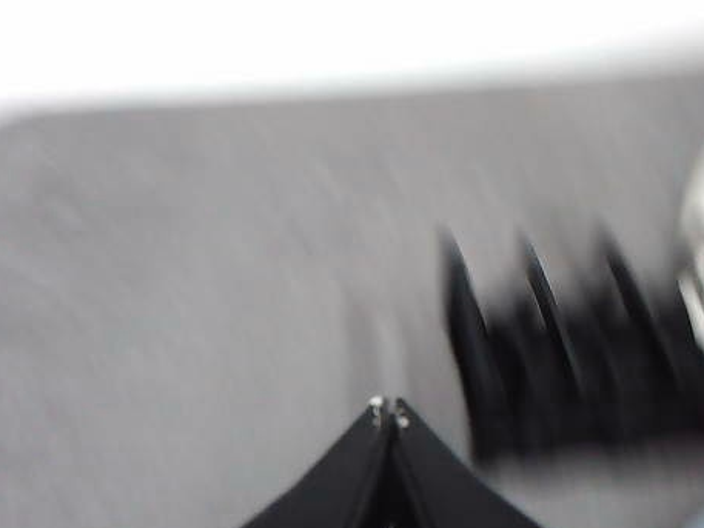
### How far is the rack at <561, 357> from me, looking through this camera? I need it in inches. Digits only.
17.7

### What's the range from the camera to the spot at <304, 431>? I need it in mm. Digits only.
436

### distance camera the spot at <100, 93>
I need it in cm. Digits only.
81.1

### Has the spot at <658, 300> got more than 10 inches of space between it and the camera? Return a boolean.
true

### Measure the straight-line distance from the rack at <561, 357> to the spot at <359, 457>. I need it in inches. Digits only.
14.7

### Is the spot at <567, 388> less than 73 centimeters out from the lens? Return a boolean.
true

